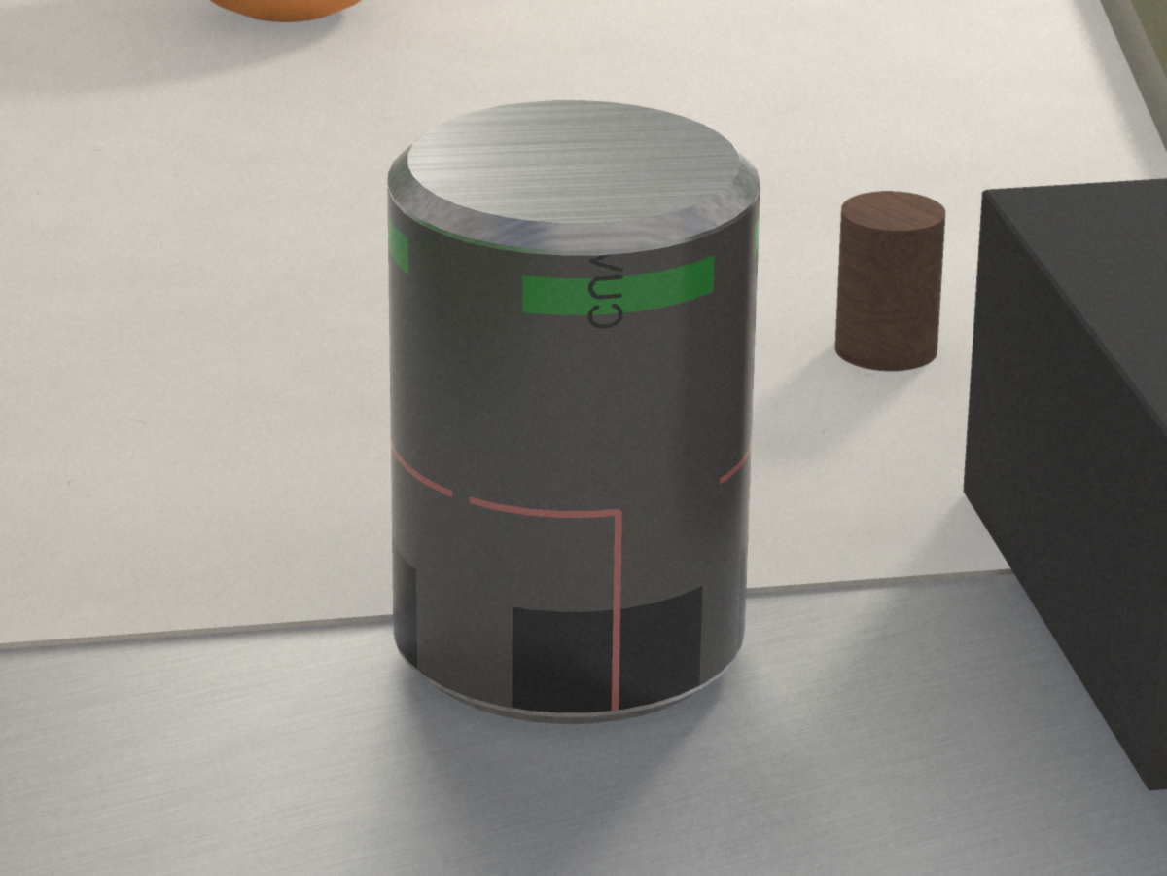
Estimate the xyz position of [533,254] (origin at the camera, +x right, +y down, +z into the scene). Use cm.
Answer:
(-1.0, -3.5, 69.1)

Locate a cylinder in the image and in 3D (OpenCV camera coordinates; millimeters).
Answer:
[889,280], at (74, -38, 885)

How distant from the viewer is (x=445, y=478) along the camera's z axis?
72.2 centimetres

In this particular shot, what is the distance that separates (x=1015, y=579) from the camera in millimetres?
802

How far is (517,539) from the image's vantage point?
2.359 feet

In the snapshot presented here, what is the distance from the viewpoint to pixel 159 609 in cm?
78.2

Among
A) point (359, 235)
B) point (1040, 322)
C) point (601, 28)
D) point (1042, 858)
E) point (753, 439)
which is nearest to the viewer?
point (1042, 858)

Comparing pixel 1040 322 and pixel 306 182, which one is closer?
pixel 1040 322

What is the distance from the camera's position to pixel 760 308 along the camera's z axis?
0.929m

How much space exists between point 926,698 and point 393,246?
5.77 inches

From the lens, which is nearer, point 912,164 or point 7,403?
point 7,403

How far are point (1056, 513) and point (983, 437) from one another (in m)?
0.053

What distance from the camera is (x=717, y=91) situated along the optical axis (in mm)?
1071

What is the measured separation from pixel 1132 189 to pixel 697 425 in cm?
14.1

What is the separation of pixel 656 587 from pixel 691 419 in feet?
0.118

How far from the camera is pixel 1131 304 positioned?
2.448 ft

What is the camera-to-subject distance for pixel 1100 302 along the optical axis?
747 millimetres

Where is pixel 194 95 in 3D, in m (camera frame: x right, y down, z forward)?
(-0.114, -0.100, 1.062)
